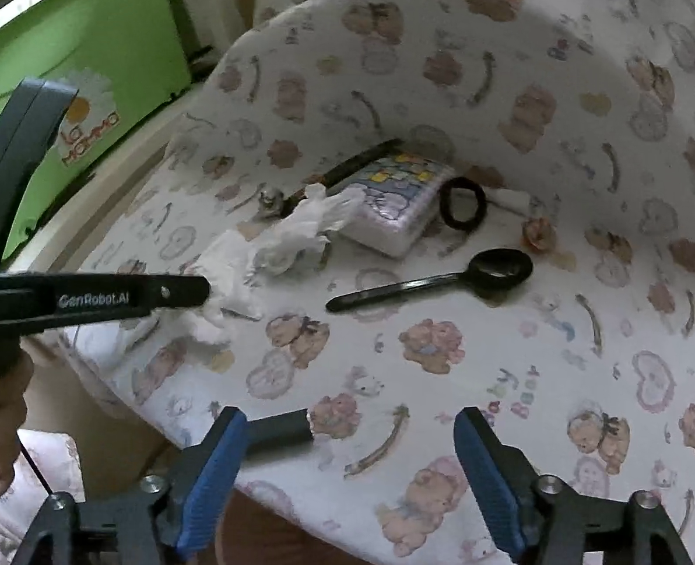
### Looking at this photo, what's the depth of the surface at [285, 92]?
24 centimeters

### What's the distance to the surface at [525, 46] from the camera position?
15 centimeters

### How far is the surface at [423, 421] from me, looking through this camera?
15 centimeters

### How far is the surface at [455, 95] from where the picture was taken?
19 centimeters

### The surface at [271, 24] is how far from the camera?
21 centimeters

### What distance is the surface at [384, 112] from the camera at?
23 centimeters

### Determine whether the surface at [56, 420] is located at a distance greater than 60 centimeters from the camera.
no

